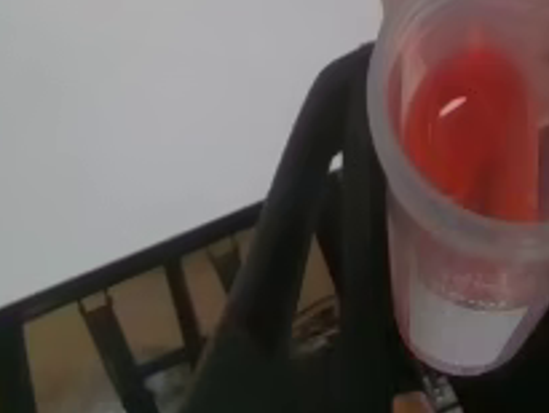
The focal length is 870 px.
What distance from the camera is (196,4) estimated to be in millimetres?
278

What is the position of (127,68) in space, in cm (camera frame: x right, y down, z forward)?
(-4.7, -4.6, 29.4)

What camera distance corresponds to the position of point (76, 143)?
321 millimetres

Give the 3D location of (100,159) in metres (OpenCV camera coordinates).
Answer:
(-0.062, -0.018, 0.333)

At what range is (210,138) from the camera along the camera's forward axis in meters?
0.343

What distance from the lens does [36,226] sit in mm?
359

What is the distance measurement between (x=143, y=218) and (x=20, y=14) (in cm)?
13.1

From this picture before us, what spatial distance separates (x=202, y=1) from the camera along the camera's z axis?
278mm

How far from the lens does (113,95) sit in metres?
0.305

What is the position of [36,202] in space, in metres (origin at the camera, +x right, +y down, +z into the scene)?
(-0.087, -0.002, 0.345)

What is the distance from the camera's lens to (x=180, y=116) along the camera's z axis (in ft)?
1.071

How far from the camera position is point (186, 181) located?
362mm

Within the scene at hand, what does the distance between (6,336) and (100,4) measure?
719 millimetres

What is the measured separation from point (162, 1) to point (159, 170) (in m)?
0.093

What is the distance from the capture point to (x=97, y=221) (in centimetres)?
36.8
